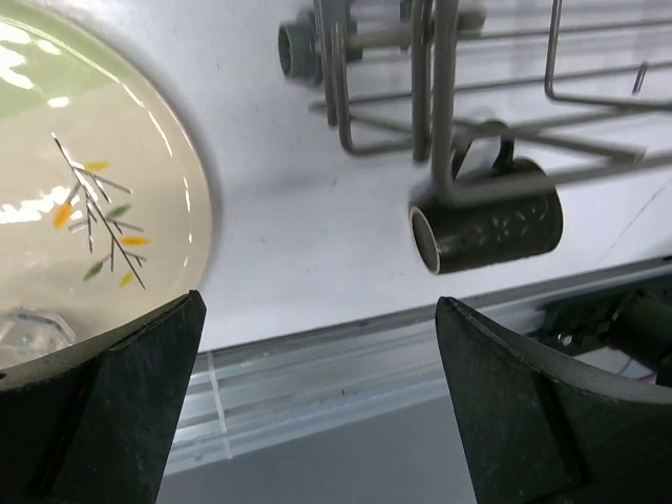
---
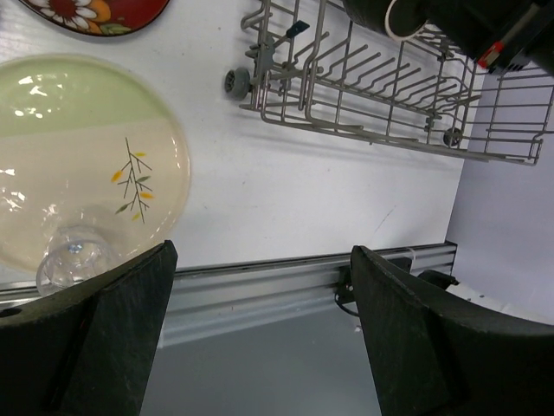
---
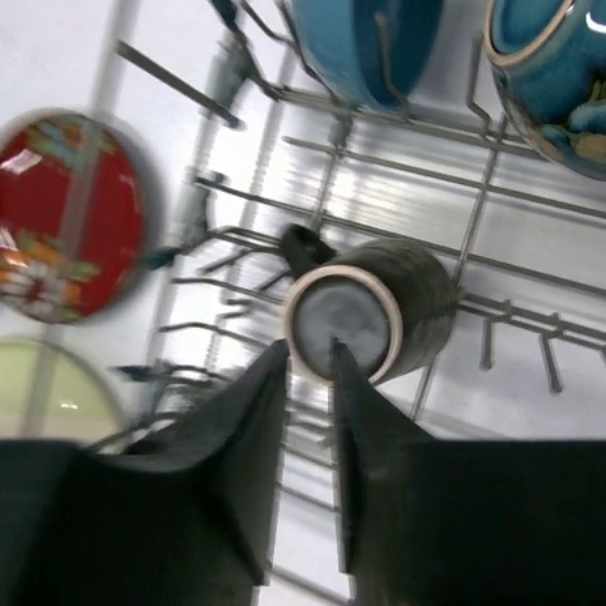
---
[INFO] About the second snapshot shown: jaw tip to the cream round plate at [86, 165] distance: 0.26 m
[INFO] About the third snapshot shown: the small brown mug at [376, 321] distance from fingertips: 0.05 m
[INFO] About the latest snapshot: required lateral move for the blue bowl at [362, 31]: right
